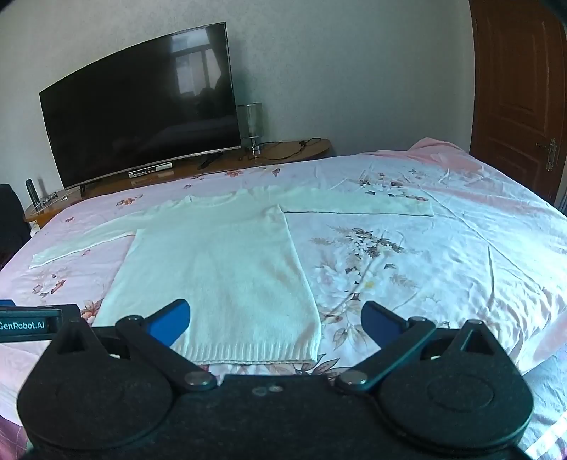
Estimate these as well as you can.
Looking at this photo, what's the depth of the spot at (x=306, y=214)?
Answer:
61.3 cm.
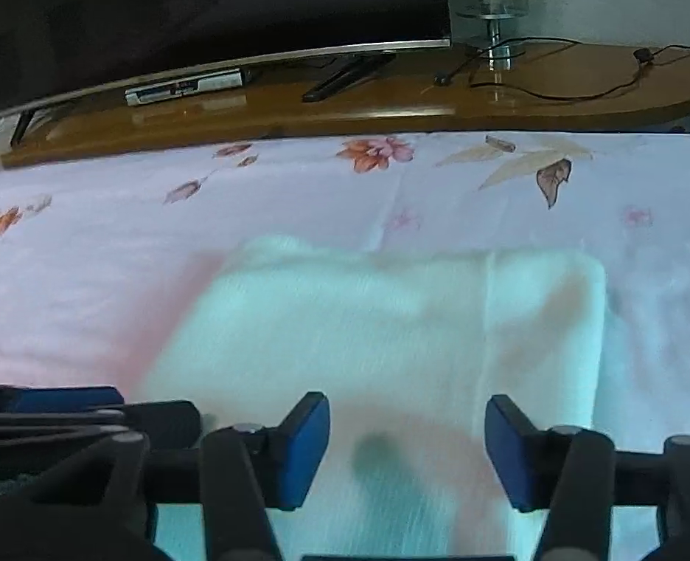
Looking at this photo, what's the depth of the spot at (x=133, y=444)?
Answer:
8.8 cm.
